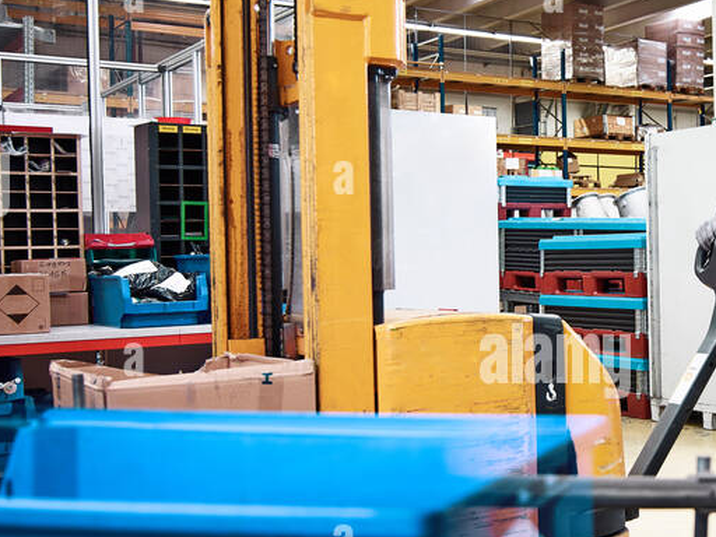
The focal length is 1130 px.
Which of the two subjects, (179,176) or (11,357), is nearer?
(11,357)

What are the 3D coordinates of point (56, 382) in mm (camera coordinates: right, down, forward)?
(-948, 378, 3811)

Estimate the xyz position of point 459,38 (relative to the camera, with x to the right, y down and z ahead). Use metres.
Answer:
(1.62, -3.53, 18.09)

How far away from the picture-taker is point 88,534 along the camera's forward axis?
92 cm

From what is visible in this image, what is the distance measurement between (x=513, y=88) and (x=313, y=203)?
8.13 metres

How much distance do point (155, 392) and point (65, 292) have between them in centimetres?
279

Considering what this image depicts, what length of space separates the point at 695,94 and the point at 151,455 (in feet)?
39.5

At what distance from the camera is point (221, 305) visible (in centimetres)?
464

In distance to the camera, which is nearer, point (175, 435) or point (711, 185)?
point (175, 435)

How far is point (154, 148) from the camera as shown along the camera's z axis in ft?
22.1

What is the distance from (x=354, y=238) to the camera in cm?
390

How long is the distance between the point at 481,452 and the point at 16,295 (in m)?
4.52

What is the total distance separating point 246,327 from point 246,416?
3.28 metres

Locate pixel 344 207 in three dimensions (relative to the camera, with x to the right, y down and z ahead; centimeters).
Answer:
(-3, -20, 388)

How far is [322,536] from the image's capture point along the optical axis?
2.78 feet

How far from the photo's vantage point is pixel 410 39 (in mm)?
13412

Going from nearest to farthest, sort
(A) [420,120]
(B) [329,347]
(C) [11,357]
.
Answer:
(B) [329,347] → (C) [11,357] → (A) [420,120]

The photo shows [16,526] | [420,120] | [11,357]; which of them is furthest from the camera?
[420,120]

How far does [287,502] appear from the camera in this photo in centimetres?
121

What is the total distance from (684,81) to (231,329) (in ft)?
31.5

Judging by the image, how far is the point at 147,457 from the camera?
130 centimetres

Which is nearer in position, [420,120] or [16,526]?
[16,526]

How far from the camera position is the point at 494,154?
22.2ft
